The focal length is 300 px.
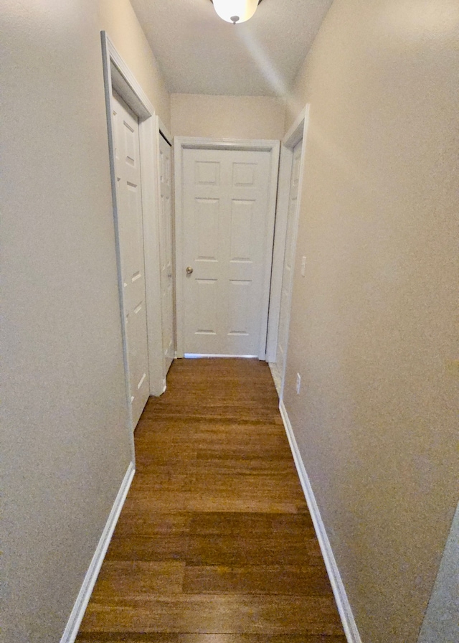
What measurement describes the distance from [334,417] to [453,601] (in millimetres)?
683

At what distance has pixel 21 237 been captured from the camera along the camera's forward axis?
0.71 metres

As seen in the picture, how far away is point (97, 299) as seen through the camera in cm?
114

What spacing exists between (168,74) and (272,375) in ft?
8.36

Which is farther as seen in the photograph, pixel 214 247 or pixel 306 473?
pixel 214 247

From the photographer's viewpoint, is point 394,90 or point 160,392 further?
point 160,392

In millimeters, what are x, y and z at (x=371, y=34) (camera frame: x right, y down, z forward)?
(493, -999, 1035)

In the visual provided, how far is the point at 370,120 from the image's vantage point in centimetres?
103

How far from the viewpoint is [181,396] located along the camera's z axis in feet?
8.02

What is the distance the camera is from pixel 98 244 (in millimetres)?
1143

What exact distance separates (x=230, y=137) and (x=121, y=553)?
2.91m

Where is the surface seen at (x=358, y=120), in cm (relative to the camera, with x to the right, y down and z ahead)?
(49, -76, 112)

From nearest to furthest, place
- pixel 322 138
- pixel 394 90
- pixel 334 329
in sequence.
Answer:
pixel 394 90
pixel 334 329
pixel 322 138

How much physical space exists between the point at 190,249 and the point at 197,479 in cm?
198

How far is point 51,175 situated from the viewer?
82 centimetres

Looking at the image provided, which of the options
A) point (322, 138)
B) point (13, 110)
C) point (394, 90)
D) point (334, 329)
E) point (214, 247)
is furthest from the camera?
point (214, 247)

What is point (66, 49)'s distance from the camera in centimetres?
88

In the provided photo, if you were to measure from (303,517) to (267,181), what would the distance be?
2553 millimetres

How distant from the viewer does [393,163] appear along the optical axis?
0.88m

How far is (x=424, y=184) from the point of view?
73cm

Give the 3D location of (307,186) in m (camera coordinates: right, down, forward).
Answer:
(0.47, -0.81, 1.80)

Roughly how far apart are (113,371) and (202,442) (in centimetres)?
90

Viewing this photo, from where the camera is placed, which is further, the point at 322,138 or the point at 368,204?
the point at 322,138
